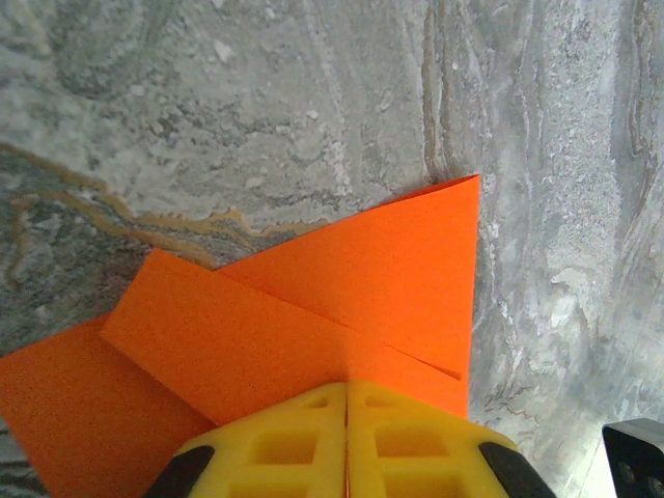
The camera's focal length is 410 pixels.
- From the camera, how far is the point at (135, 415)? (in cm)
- approximately 6.2 cm
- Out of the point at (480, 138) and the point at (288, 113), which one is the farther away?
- the point at (480, 138)
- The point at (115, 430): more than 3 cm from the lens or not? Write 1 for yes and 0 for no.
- 1
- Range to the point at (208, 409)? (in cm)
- approximately 6.9 cm
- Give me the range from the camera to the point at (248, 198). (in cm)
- approximately 6.5 cm
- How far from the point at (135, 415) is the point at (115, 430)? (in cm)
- approximately 0.3 cm
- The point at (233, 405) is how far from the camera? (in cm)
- approximately 7.3 cm
